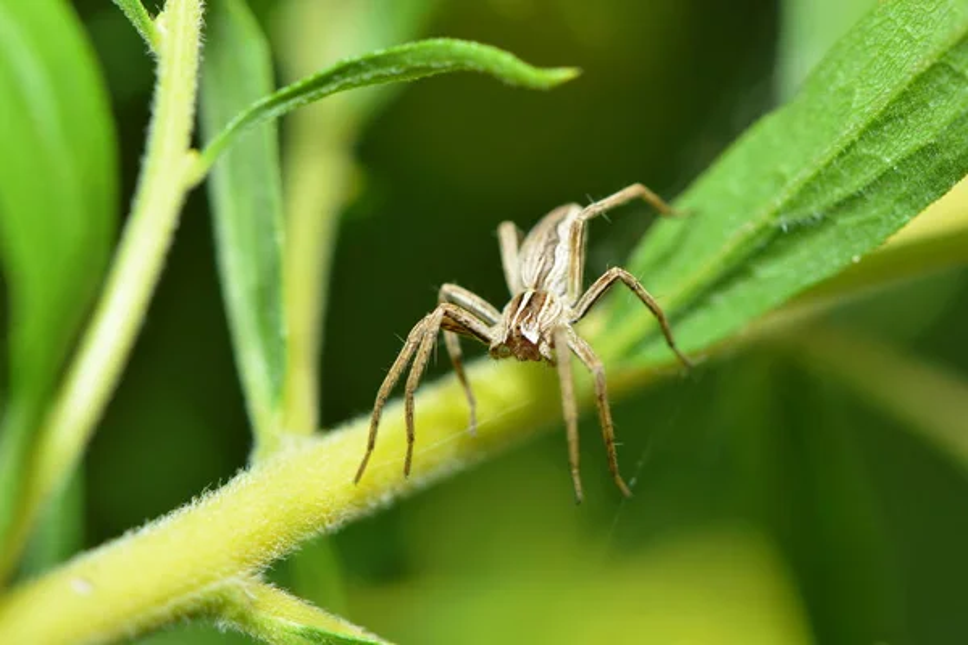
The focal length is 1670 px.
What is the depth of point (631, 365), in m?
0.117
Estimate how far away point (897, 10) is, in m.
0.100
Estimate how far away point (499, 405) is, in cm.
11.7
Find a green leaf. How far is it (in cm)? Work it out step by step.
Pixel: (389, 71)
Edge pixels: (202, 152), (576, 71)
Size in the image = sqrt((576 - 202)^2 + (152 - 71)^2) = 383 px
Physical size: about 2.2 cm
Distance = focal length * physical size / size in the image = 1670 * 2.2 / 383 = 9.6 cm
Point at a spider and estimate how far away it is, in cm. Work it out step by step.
Pixel: (528, 323)
Edge pixels: (357, 471), (663, 203)
Size in the image = sqrt((663 - 357)^2 + (471 - 203)^2) = 407 px
Physical size: about 3.1 cm
Distance = focal length * physical size / size in the image = 1670 * 3.1 / 407 = 12.7 cm
